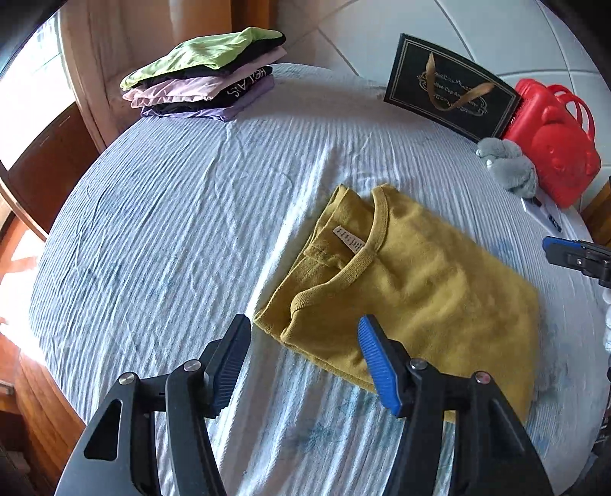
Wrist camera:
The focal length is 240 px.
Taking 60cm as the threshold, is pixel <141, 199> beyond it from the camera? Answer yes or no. No.
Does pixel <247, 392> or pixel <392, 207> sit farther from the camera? pixel <392, 207>
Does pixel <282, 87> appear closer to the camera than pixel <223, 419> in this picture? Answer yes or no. No.
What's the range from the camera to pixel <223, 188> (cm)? 25.6
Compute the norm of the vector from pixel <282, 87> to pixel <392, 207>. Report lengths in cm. 40.6
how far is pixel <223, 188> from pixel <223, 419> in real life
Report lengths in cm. 23.9
